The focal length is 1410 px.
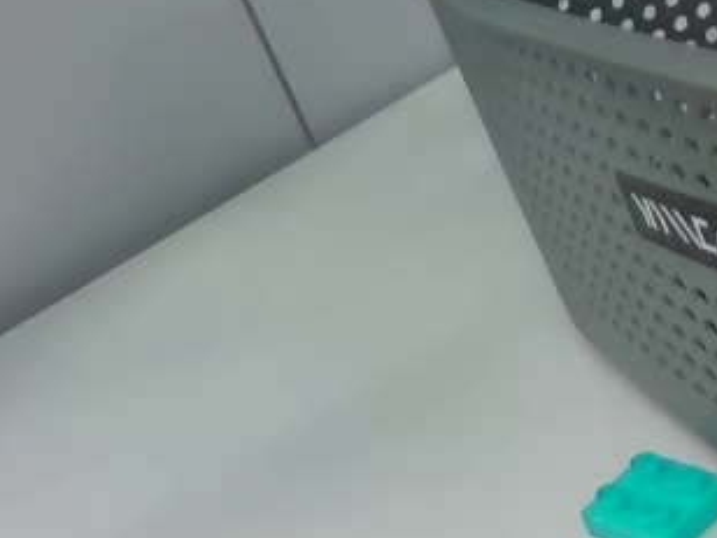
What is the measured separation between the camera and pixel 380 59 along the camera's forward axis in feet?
2.626

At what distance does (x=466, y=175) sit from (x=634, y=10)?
17.1cm

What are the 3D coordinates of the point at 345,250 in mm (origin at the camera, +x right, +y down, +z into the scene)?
(-6, -9, 664)

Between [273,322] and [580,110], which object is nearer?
[580,110]

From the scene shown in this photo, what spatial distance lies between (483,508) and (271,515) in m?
0.083

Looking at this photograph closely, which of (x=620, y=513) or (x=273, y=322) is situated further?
(x=273, y=322)

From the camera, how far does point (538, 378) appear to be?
1.681 ft

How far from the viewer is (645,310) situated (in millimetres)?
418

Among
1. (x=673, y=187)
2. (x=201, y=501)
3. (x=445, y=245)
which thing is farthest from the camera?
(x=445, y=245)

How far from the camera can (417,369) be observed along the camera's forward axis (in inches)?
21.69

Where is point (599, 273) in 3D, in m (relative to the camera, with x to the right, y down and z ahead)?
(0.073, 0.001, 0.441)

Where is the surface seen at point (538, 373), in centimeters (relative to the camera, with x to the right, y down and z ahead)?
(6.4, 3.8, 51.5)

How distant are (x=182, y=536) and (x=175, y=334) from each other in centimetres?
16.4

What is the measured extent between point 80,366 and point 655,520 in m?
0.343

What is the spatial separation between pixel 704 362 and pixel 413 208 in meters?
0.291

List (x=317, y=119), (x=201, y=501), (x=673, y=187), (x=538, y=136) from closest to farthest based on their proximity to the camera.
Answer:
(x=673, y=187) → (x=538, y=136) → (x=201, y=501) → (x=317, y=119)

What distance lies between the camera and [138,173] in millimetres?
770

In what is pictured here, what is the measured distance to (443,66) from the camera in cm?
81.6

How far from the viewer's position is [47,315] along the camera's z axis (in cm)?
74.9

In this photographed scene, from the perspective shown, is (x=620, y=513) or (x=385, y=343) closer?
(x=620, y=513)

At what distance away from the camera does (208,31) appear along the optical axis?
0.757 m

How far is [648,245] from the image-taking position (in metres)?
0.387

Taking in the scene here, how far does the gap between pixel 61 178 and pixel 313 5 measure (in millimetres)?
167
